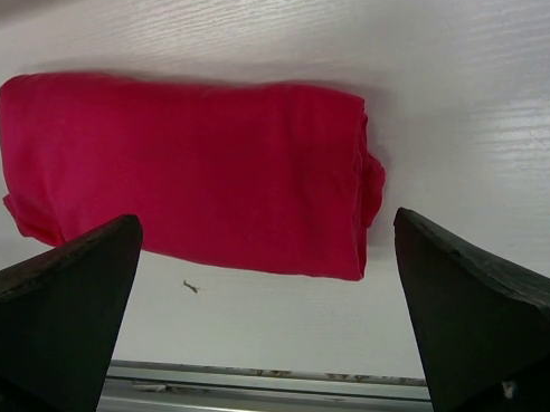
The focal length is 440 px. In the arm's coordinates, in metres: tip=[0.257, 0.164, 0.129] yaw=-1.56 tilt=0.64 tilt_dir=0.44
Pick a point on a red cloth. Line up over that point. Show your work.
Red cloth: at (258, 178)
Going straight down, the gripper lands at: (314, 164)
Offset right in the picture ~ -0.027 m
Offset up in the picture ~ -0.009 m
Picture right, in the arm's axes = (cos(yaw), sin(yaw)) = (cos(-1.56), sin(-1.56)) = (0.011, -1.000)
Picture up, in the arm's axes = (-sin(yaw), cos(yaw)) = (1.000, 0.011)
Move = offset right * picture right + offset up * picture up = -0.027 * (0.011, -1.000) + (-0.009) * (1.000, 0.011) = (-0.009, 0.027) m
Target = tip + move = (0.257, 0.164) + (-0.009, 0.027) = (0.248, 0.191) m
Length of the move = sqrt((-0.009)**2 + 0.027**2) = 0.028 m
Lined up before moving (within 0.02 m)? 0.028 >= 0.02, so no
